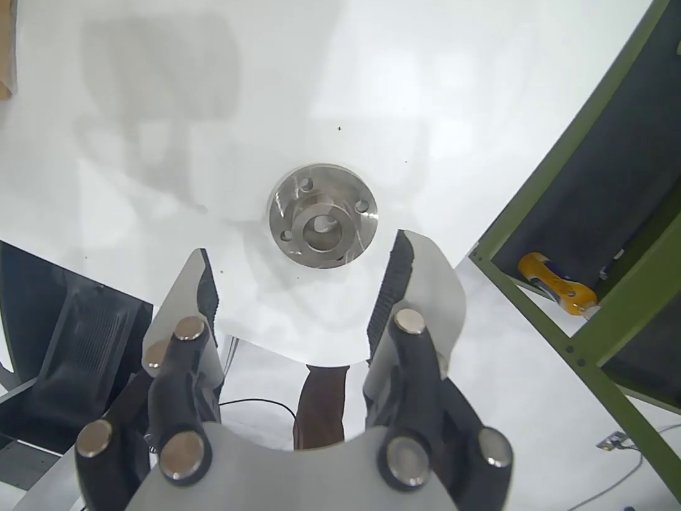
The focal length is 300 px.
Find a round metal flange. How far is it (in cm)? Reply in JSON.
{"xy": [322, 211], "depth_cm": 13.9}
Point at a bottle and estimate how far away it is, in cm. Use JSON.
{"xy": [576, 298], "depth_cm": 56.0}
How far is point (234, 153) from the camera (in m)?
0.15
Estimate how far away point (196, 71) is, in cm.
13.4
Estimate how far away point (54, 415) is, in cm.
63.8
